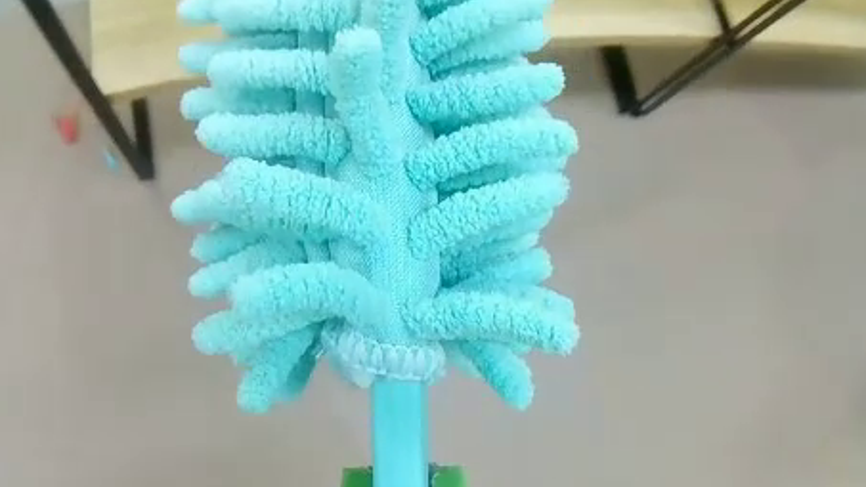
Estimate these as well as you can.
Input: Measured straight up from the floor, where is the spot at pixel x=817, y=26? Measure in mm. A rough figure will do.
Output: It's 161 mm up.
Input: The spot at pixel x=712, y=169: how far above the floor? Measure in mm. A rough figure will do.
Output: Its height is 0 mm.
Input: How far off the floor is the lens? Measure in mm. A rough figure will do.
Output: It's 519 mm up.
